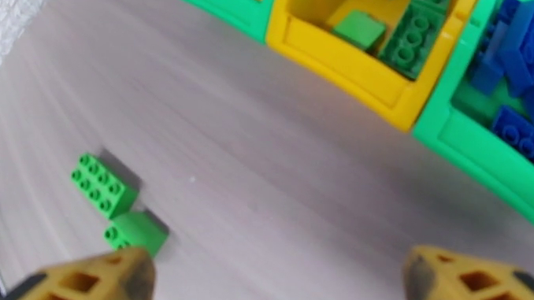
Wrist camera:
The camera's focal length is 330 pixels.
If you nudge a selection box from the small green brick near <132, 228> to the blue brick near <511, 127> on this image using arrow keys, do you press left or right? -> right
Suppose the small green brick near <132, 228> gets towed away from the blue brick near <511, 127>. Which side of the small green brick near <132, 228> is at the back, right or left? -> right
